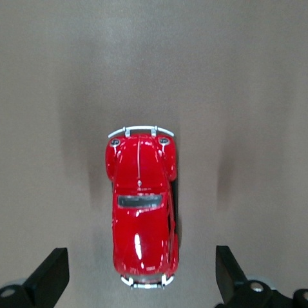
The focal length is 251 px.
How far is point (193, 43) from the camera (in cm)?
16.3
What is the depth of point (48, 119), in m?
0.17
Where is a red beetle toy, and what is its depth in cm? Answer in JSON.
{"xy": [141, 212], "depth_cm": 15.1}
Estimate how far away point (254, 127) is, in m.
0.17
